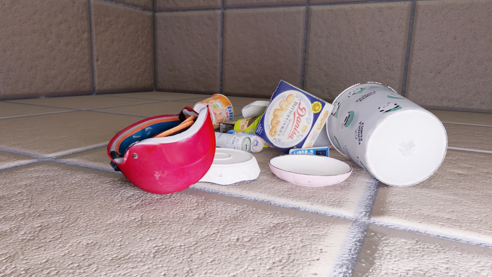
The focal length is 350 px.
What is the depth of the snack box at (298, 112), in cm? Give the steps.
Edges: (307, 92), (278, 149)
Real size ≈ 18.5 cm
Size in pixels = sqrt((307 - 278)^2 + (149 - 92)^2) = 64 px
Depth = focal length * real size / size in pixels = 350 * 18.5 / 64 = 101.2 cm
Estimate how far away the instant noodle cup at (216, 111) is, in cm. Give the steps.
Edges: (196, 112), (224, 95)
Real size ≈ 13.6 cm
Size in pixels = sqrt((224 - 196)^2 + (112 - 95)^2) = 33 px
Depth = focal length * real size / size in pixels = 350 * 13.6 / 33 = 144.2 cm
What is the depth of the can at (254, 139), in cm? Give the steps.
Edges: (231, 129), (259, 151)
Real size ≈ 11.4 cm
Size in pixels = sqrt((259 - 231)^2 + (151 - 129)^2) = 36 px
Depth = focal length * real size / size in pixels = 350 * 11.4 / 36 = 110.8 cm
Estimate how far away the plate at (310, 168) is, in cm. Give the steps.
Edges: (270, 169), (351, 172)
Real size ≈ 19.3 cm
Size in pixels = sqrt((351 - 270)^2 + (172 - 169)^2) = 81 px
Depth = focal length * real size / size in pixels = 350 * 19.3 / 81 = 83.4 cm
